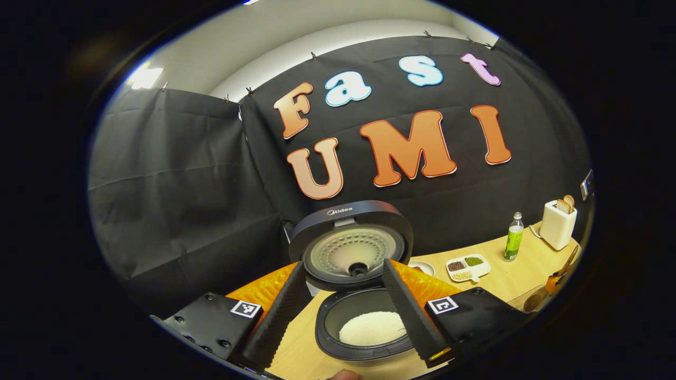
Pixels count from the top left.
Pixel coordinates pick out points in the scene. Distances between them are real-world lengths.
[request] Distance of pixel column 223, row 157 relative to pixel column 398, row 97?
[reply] 942 millimeters
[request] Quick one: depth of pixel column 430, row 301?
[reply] 64 millimeters
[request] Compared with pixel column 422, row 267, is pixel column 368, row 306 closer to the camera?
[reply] Yes
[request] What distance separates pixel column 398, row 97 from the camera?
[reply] 597 millimeters
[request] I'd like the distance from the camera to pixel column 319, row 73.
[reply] 744 millimeters
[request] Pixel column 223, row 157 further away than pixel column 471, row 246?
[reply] Yes
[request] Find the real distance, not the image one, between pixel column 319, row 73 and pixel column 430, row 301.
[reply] 1096 millimeters
